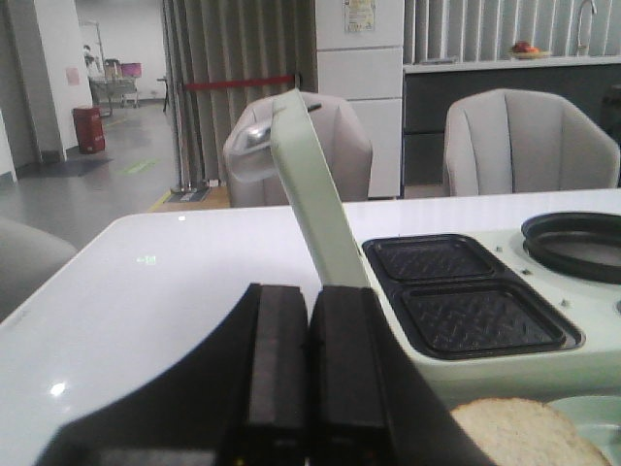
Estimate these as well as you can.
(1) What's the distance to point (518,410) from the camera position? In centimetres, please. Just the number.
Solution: 33.9
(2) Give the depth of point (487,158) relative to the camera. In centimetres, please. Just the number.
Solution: 138.1
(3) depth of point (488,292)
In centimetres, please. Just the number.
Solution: 46.1
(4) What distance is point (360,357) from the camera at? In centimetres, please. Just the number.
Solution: 8.6
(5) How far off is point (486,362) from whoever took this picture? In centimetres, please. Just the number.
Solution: 35.6
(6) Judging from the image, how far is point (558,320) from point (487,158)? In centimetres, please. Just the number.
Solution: 105.3
